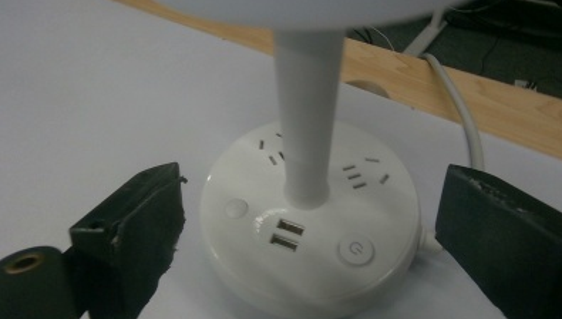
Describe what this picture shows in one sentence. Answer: A round white lamp-like device with a central post, USB ports, power sockets and a power button on its base stands between two dark gripper fingers.
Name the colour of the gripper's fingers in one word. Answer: Black
Compute the depth of the thin white stem at <306, 113> in camera coordinates. Use a full sentence. Answer: The distance between the camera and the thin white stem at <306, 113> comes out to 11.3 cm.
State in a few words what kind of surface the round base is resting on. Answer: A white tabletop-like surface
What's the z-distance of the point at <154, 191> from the camera? Use a full sentence. Answer: Measured from the camera, the point at <154, 191> is 7.6 cm away.
farther from camera: the point at <524, 79> or the point at <60, 232>? Use a full sentence. Answer: Of the point at <524, 79> and the point at <60, 232>, the one farther from the camera is the point at <524, 79>.
camera to the point at <501, 10> distance pls
Use a full sentence. Answer: The point at <501, 10> appears at a camera distance of 144.3 cm.
